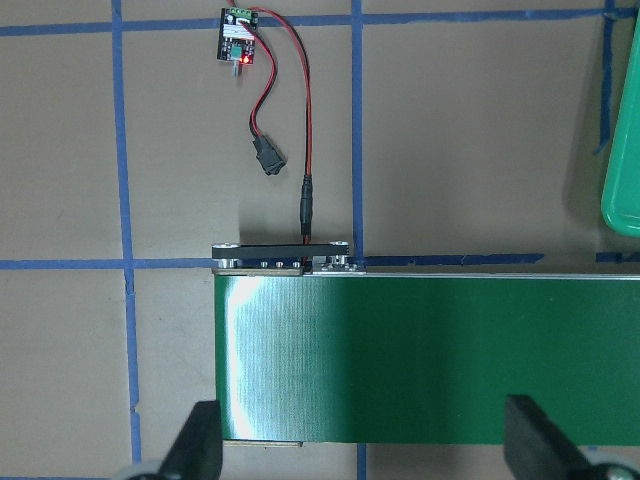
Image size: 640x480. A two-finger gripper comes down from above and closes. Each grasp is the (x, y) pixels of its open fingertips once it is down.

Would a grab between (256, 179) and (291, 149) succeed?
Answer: Yes

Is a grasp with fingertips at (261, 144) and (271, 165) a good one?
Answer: No

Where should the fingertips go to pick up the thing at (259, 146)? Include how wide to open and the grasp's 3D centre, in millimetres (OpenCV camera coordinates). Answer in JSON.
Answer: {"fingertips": [[250, 168], [283, 142]], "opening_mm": 43, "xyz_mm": [-56, -86, 462]}

